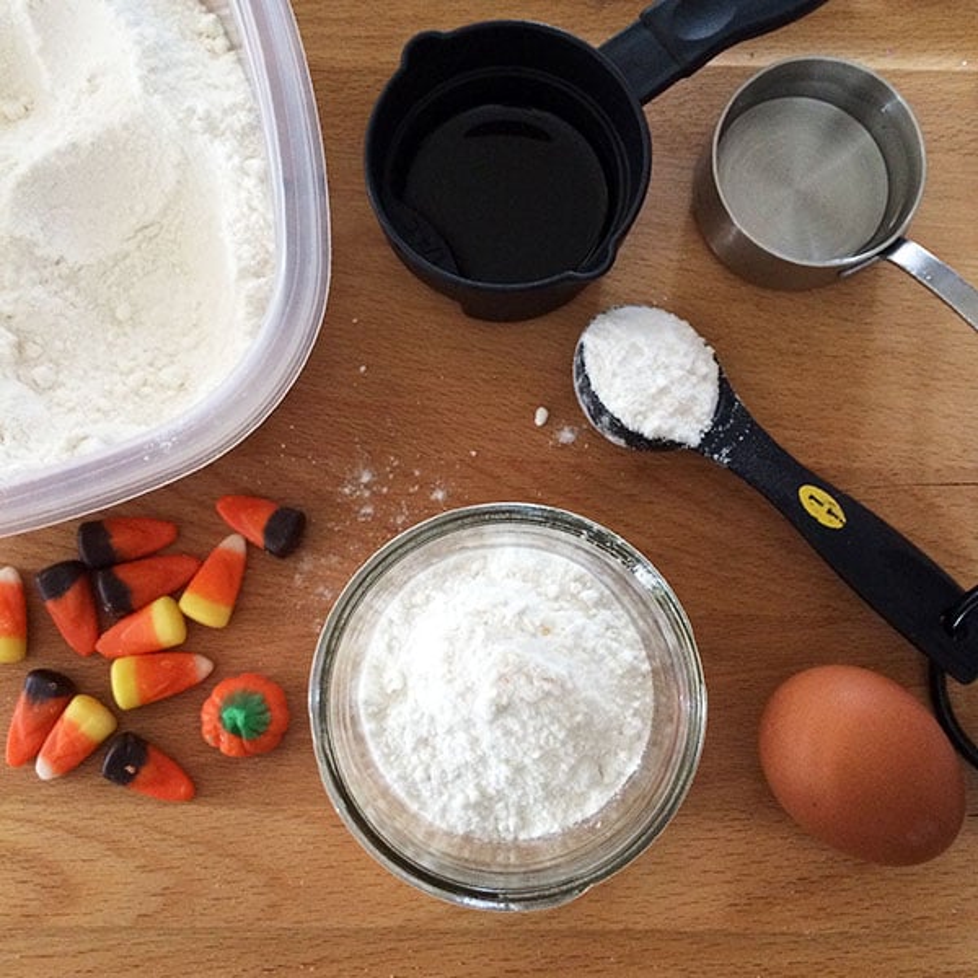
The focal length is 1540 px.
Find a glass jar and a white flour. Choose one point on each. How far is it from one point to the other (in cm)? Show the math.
Glass jar: at (483, 853), depth: about 35.4 cm
White flour: at (506, 693), depth: about 32.8 cm
Gap across the image: about 4.0 cm
Depth gap = 35.4 - 32.8 = 2.6 cm
Distance = sqrt(gap across the image^2 + depth gap^2) = sqrt(4.0^2 + 2.6^2) = 4.8 cm
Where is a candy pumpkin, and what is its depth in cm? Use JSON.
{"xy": [245, 716], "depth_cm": 37.1}
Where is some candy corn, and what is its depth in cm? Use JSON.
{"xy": [142, 581], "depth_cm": 38.3}
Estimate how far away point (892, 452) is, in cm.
39.2
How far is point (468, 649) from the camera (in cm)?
33.8
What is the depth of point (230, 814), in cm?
38.0
